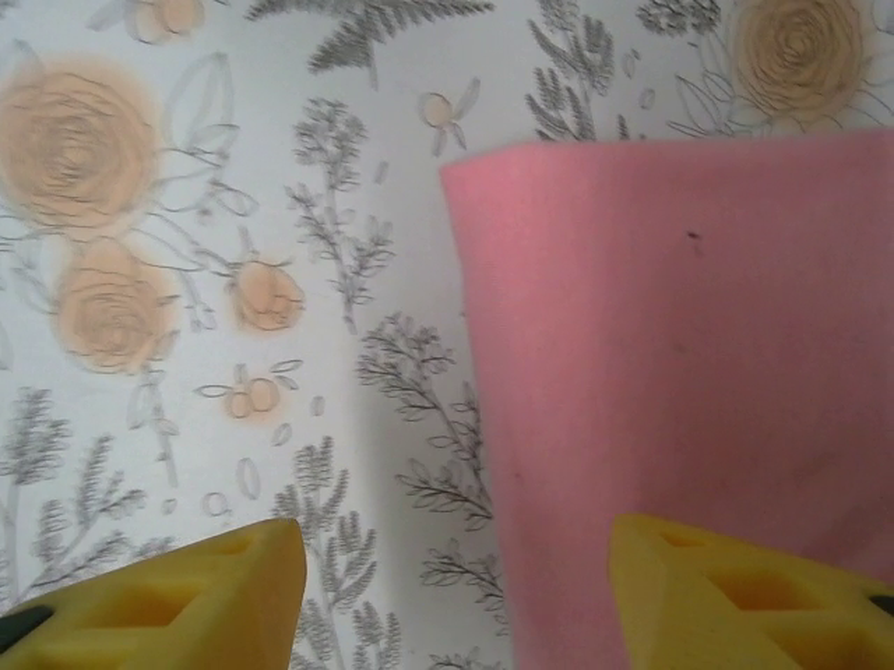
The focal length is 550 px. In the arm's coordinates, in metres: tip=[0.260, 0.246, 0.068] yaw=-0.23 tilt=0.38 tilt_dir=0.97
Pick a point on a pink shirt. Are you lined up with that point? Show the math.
Pink shirt: pixel (671, 349)
Spot straight below the gripper: (426, 448)
Offset right in the picture ≈ 0.059 m
Offset up in the picture ≈ 0.027 m
Picture right, in the arm's axes = (cos(yaw), sin(yaw)) = (cos(-0.23), sin(-0.23)) = (0.974, -0.228)
Picture up, in the arm's axes = (-sin(yaw), cos(yaw)) = (0.228, 0.974)
Move = offset right × picture right + offset up × picture up = 0.059 × (0.974, -0.228) + 0.027 × (0.228, 0.974) = (0.064, 0.013) m
Target = tip + move = (0.260, 0.246) + (0.064, 0.013) = (0.324, 0.259) m
Distance to move = √(0.064² + 0.013²) = 0.065 m
Lined up (within 0.02 m)? 0.065 ≥ 0.02, so no
